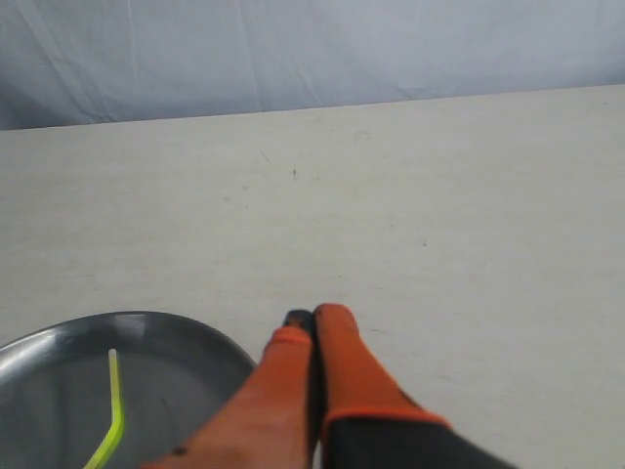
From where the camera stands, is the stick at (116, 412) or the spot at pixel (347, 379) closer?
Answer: Going with the spot at pixel (347, 379).
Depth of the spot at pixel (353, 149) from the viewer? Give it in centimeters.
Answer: About 54.5 centimeters.
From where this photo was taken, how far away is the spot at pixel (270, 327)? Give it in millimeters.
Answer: It's about 351 millimeters away.
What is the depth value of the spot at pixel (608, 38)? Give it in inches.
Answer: The camera is 23.0 inches from the spot at pixel (608, 38).
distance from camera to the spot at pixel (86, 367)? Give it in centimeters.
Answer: It's roughly 33.0 centimeters from the lens.
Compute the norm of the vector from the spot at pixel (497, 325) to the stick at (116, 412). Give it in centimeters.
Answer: Roughly 25.9 centimeters.
